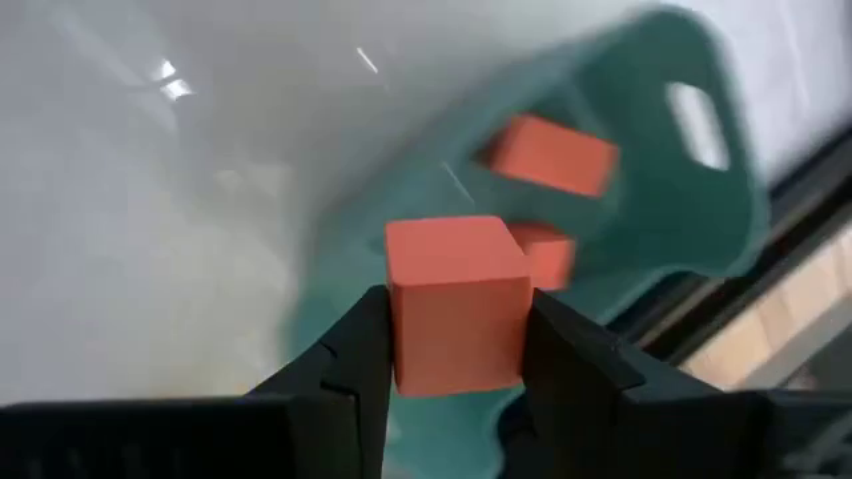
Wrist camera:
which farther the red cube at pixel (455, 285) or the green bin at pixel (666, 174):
green bin
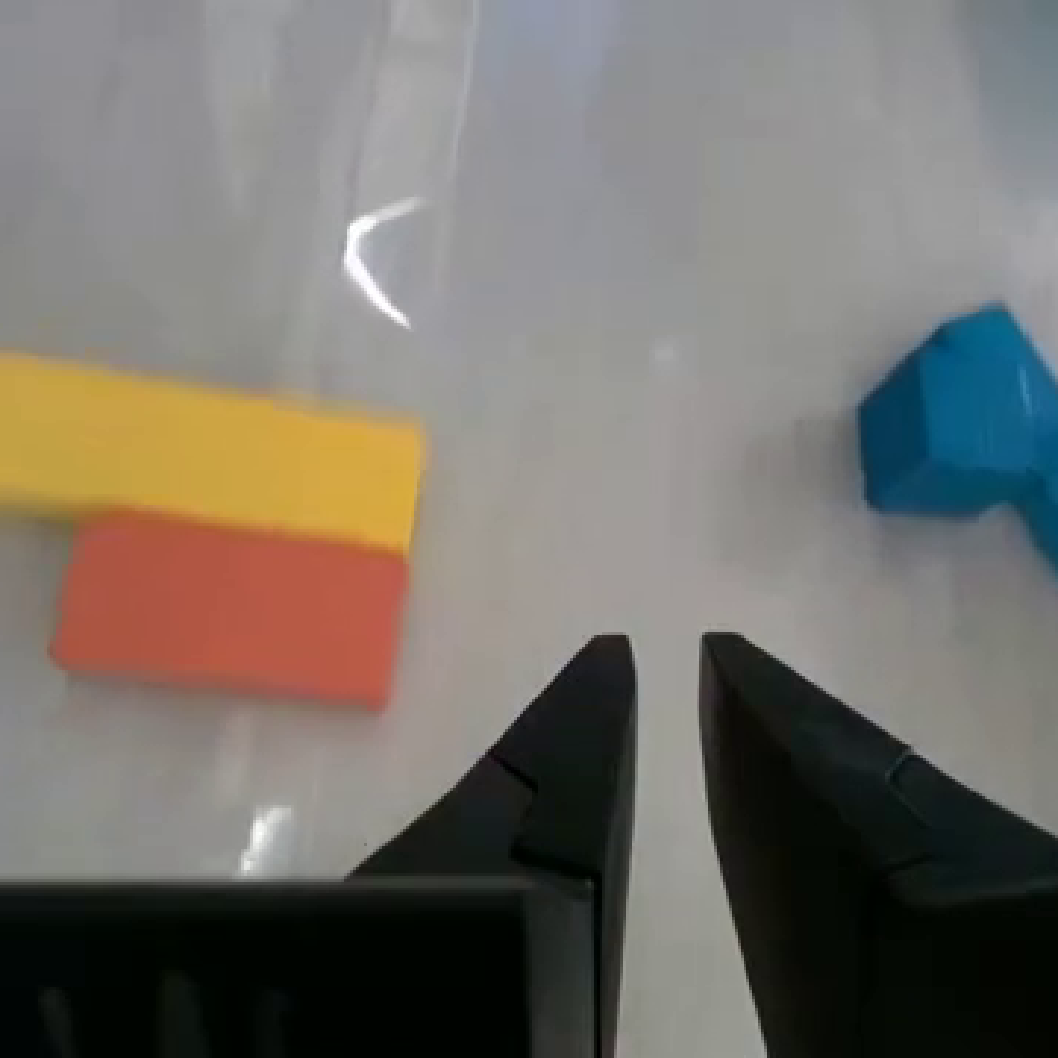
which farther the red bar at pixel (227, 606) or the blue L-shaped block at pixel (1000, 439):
blue L-shaped block
